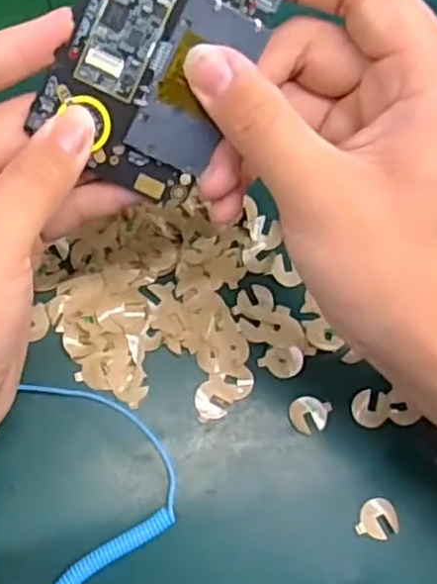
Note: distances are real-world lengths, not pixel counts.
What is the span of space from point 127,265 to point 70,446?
9.3 centimetres

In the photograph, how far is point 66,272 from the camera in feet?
1.108

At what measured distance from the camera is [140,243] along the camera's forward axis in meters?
0.342

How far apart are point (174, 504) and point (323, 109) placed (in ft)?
0.590

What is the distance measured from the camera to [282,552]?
1.030 ft

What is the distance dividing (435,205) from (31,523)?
0.701ft

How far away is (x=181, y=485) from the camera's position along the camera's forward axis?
31.4cm

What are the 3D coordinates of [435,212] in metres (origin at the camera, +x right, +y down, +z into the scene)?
(0.069, -0.025, 0.241)

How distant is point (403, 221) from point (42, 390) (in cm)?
17.4

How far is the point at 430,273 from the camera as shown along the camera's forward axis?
0.806 ft

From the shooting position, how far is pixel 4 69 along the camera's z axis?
231 mm

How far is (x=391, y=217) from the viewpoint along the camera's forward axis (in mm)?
237

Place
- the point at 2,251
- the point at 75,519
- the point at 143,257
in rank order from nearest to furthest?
the point at 2,251 → the point at 75,519 → the point at 143,257

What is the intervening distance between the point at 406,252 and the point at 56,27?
14.2 cm

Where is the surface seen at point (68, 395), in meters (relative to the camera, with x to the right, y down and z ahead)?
(-0.071, 0.049, 0.315)

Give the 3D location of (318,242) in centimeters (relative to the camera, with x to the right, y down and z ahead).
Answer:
(3.3, -1.6, 24.2)

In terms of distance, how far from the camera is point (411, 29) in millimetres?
241

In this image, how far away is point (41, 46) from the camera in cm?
23.7

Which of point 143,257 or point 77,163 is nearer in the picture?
point 77,163

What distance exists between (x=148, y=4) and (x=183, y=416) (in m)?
0.178

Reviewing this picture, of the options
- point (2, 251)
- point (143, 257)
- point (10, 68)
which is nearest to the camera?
point (2, 251)

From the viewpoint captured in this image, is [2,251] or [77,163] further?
[77,163]
